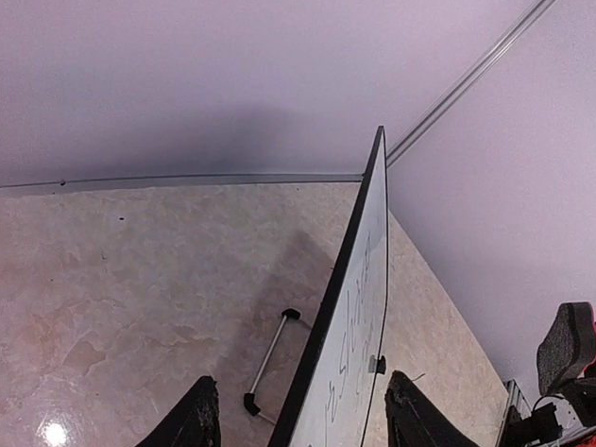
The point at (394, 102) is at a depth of 26.3in.
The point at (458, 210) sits 32.1in from the camera.
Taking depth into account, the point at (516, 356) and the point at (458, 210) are 17.4in apart.
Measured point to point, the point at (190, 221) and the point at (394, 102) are 19.6in apart.
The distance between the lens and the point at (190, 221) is 16.8in.
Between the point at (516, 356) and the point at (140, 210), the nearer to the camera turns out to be the point at (140, 210).
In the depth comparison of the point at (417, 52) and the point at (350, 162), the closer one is the point at (417, 52).
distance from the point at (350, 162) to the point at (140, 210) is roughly 22.0in
